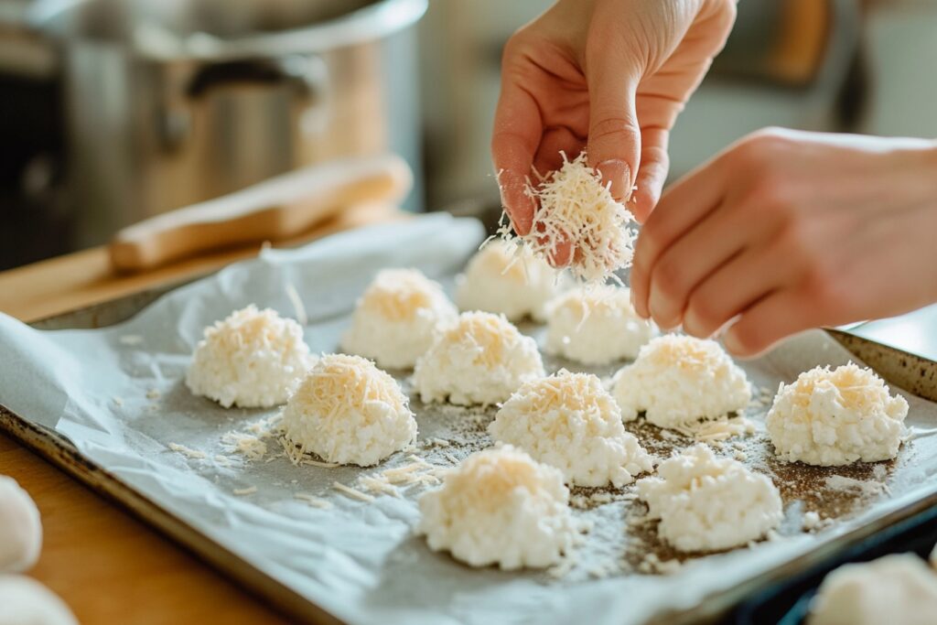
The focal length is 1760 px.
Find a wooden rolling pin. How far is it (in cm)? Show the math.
Pixel: (263, 210)
Edges: (111, 256), (408, 168)
Span in the image = sqrt((408 - 111)^2 + (256 - 168)^2) = 310 px
Physical span: about 23.0 cm
Depth = focal length * physical span / span in the image = 1760 * 23.0 / 310 = 130.6 cm
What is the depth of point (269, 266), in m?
1.21
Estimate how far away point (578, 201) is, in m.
0.99
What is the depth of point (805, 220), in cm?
83.5
